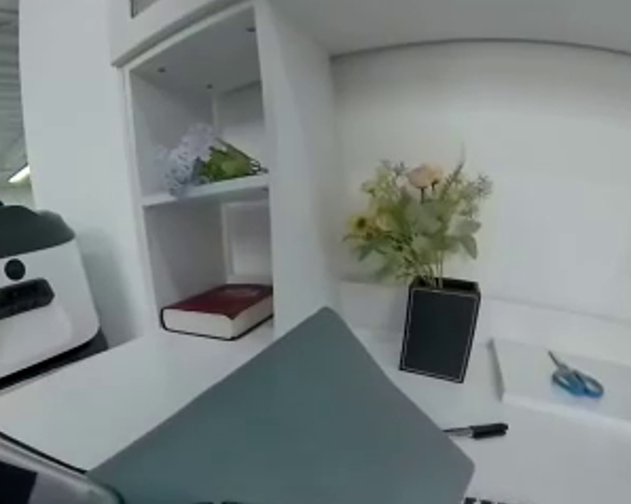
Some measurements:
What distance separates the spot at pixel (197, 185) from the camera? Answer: 47.1 centimetres
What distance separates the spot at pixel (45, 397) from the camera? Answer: 29.0 centimetres
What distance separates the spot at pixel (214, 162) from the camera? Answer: 49.2 centimetres
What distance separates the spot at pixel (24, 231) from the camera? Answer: 61.1 centimetres
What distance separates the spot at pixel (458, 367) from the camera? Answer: 40.4 centimetres
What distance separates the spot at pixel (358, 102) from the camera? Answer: 61.1 centimetres
